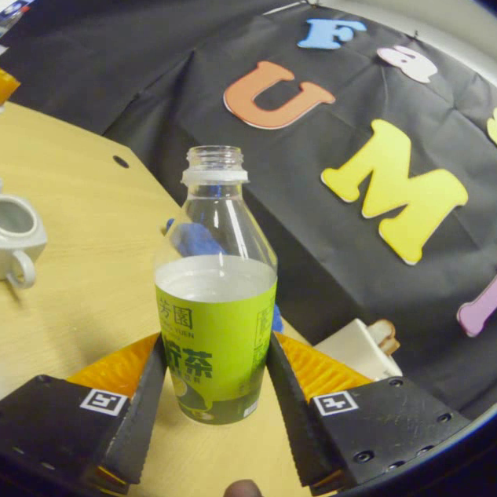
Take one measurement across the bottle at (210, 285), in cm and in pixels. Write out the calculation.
Actual span ≈ 5.5 cm
Edges: (155, 285), (275, 285)
Span in the image = 275 − 155 = 120 px
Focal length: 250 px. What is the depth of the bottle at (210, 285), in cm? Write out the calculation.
Distance from the camera = focal length × actual span / span in the image = 250 × 5.5 / 120 = 11.5 cm
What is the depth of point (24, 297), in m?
0.176
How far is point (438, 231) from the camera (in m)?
0.479
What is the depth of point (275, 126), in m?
0.689
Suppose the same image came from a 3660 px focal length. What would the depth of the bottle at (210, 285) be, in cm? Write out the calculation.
Distance from the camera = focal length × actual span / span in the image = 3660 × 5.5 / 120 = 167.8 cm
